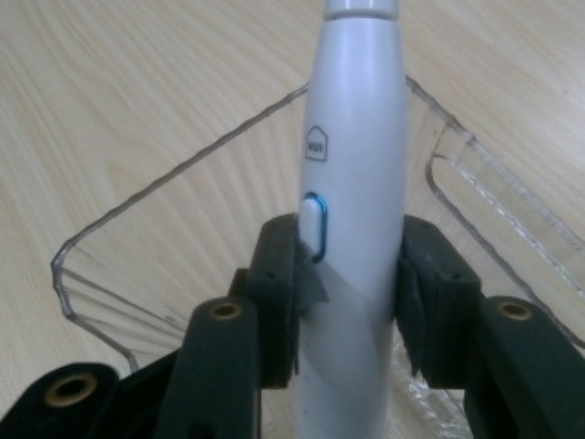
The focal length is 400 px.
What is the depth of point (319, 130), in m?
0.084
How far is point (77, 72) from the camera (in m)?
0.254
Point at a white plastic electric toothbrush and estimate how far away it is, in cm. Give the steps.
Pixel: (353, 169)
Edges: (299, 216), (402, 222)
Size in pixels = sqrt((402 - 299)^2 + (222 - 216)^2) = 103 px
Real size ≈ 2.3 cm
Depth = focal length * real size / size in pixels = 400 * 2.3 / 103 = 8.9 cm
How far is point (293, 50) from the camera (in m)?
0.256
